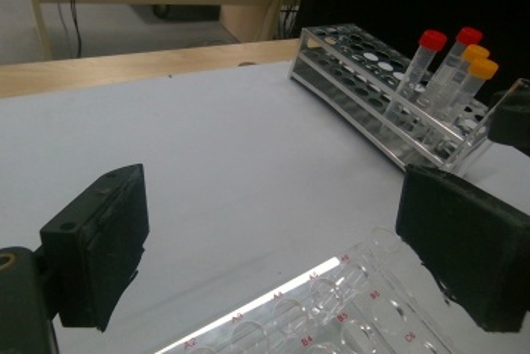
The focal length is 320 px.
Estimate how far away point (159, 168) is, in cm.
29.9
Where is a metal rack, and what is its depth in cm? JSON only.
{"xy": [404, 133], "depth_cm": 34.5}
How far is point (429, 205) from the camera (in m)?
0.09
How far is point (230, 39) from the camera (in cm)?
214.8
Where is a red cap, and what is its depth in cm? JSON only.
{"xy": [432, 40], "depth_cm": 29.5}
